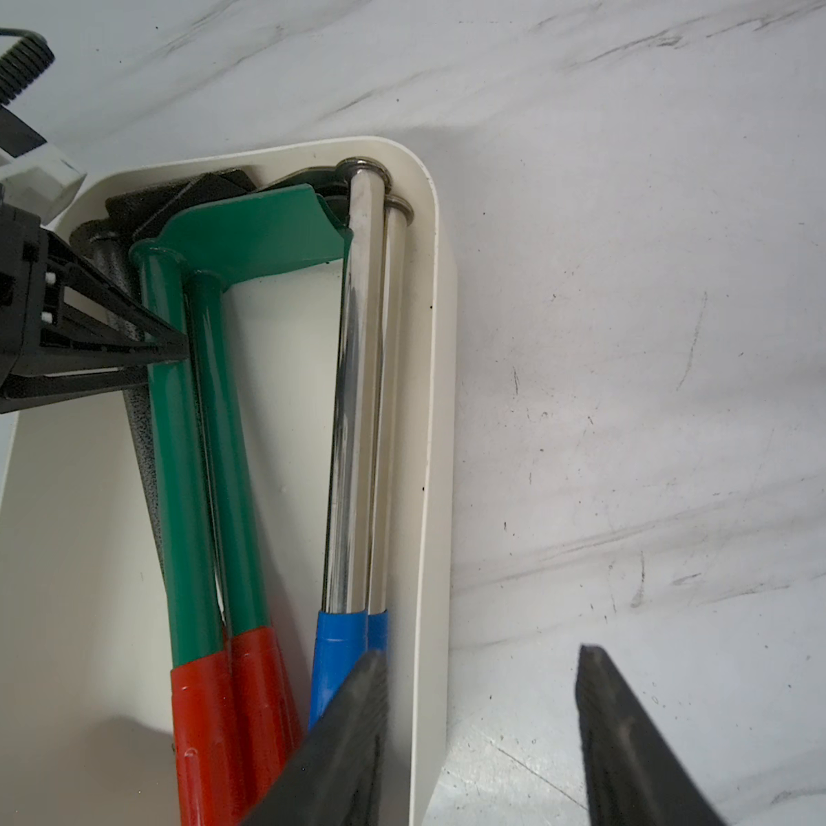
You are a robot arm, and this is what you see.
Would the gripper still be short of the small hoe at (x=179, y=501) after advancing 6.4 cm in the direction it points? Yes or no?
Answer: yes
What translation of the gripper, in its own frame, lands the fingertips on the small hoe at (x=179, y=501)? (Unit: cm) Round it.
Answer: 17 cm to the left, 7 cm down and 15 cm forward
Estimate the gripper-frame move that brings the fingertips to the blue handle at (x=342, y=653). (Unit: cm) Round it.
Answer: 7 cm to the left, 12 cm down and 10 cm forward
